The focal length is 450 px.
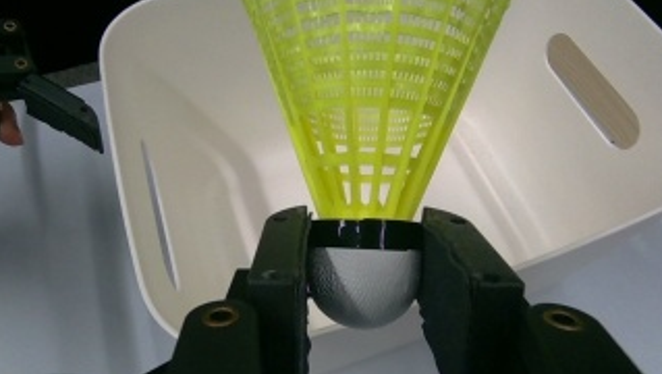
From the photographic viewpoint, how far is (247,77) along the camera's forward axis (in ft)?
0.939

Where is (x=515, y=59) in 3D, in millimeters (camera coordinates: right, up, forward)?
(126, 87, 316)

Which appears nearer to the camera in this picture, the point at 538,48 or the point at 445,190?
the point at 538,48

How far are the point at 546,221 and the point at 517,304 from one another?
10.81 inches

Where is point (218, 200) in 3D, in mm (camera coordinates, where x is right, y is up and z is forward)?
(-81, -10, 323)

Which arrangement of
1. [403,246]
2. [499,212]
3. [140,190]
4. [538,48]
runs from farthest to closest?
1. [499,212]
2. [538,48]
3. [140,190]
4. [403,246]

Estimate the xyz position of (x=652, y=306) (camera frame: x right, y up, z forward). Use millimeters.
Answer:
(220, -82, 309)

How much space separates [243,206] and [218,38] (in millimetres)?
121

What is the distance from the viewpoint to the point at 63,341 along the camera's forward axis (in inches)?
10.86

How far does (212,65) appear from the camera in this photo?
0.874 ft

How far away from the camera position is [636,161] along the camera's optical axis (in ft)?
0.811

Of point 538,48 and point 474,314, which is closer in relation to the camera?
point 474,314

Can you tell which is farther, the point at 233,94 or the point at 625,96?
the point at 233,94

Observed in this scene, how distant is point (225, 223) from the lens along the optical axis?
31.7cm

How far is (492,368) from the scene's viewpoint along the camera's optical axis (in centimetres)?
7.3

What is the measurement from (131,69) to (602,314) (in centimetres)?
32.8

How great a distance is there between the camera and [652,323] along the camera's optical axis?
0.303 m

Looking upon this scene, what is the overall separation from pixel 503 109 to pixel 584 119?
6.6 cm

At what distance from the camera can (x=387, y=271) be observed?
0.296ft

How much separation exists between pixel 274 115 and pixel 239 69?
51 millimetres

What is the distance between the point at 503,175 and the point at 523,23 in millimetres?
106

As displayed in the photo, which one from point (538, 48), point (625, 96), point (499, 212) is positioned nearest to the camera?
point (625, 96)

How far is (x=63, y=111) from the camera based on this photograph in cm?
20.2
